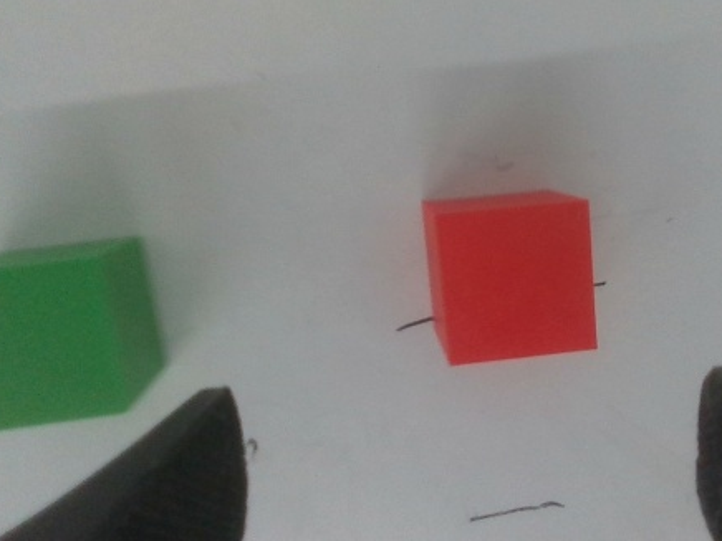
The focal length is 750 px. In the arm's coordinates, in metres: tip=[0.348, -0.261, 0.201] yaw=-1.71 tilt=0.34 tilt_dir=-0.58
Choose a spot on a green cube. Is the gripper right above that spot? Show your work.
Green cube: pixel (40, 331)
Where the gripper would land: (410, 294)
Gap right in the image ≈ -0.109 m
Gap up in the image ≈ 0.003 m
Image right, in the arm's axes = (cos(yaw), sin(yaw)) = (cos(-1.71), sin(-1.71)) = (-0.139, -0.990)
Image up, in the arm's axes = (-sin(yaw), cos(yaw)) = (0.990, -0.139)
Move = gap right * image right + gap up * image up = -0.109 * (-0.139, -0.990) + 0.003 * (0.990, -0.139) = (0.018, 0.107) m
Goal = tip + move = (0.348, -0.261) + (0.018, 0.107) = (0.366, -0.154) m
Length of the move = sqrt(0.018^2 + 0.107^2) = 0.109 m
Lined up (within 0.02 m)? 0.109 >= 0.02, so no
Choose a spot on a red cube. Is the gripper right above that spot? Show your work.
Red cube: pixel (509, 277)
Where the gripper would land: (410, 294)
Gap right in the image ≈ 0.023 m
Gap up in the image ≈ 0.012 m
Image right, in the arm's axes = (cos(yaw), sin(yaw)) = (cos(-1.71), sin(-1.71)) = (-0.139, -0.990)
Image up, in the arm's axes = (-sin(yaw), cos(yaw)) = (0.990, -0.139)
Move = gap right * image right + gap up * image up = 0.023 * (-0.139, -0.990) + 0.012 * (0.990, -0.139) = (0.009, -0.024) m
Goal = tip + move = (0.348, -0.261) + (0.009, -0.024) = (0.357, -0.285) m
Length of the move = sqrt(0.009^2 + (-0.024)^2) = 0.026 m
Lined up (within 0.02 m)? 0.026 >= 0.02, so no
